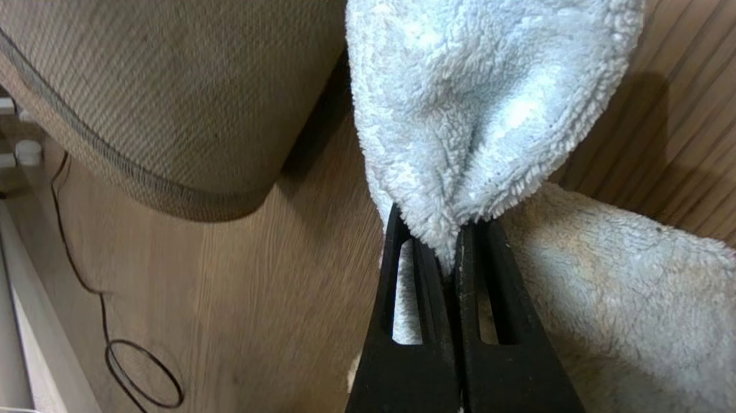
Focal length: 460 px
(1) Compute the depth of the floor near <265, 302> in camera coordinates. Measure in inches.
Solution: 15.6 in
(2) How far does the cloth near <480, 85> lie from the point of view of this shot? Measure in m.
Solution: 0.101 m
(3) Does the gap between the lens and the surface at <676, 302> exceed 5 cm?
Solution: yep
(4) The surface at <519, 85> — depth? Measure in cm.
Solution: 10.0 cm
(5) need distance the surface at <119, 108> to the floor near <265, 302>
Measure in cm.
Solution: 22.2 cm
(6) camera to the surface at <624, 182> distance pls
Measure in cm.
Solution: 18.6 cm
